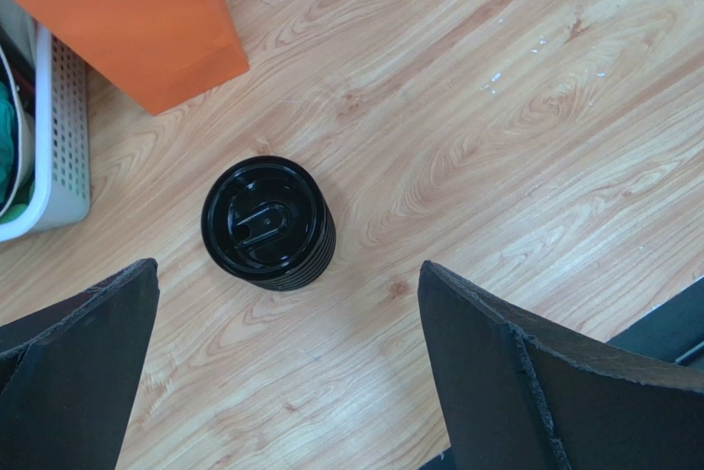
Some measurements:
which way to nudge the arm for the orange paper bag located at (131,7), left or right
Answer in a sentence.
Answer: The lateral correction needed for the orange paper bag located at (131,7) is to the left.
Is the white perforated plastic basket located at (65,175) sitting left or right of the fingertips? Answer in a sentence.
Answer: The lateral correction needed for the white perforated plastic basket located at (65,175) is to the left.
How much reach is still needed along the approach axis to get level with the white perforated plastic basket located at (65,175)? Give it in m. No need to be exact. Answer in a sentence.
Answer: Looking down the gripper's axis, the fingertips are behind the white perforated plastic basket located at (65,175) by 0.21 meters.
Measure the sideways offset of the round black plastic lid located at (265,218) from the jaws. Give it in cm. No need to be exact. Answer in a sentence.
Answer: The lateral shift required before the jaws line up with the round black plastic lid located at (265,218) is 2 centimeters left.
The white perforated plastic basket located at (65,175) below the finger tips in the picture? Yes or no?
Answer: No.
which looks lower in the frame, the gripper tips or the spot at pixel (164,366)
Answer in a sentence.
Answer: In the frame, the spot at pixel (164,366) appears lower than the gripper tips.
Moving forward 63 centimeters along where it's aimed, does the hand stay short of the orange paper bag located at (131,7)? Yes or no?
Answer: No
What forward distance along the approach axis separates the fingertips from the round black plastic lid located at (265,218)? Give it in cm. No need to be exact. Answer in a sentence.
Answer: Along the gripper's pointing direction, the round black plastic lid located at (265,218) lies ahead of the fingertips by 14 centimeters.
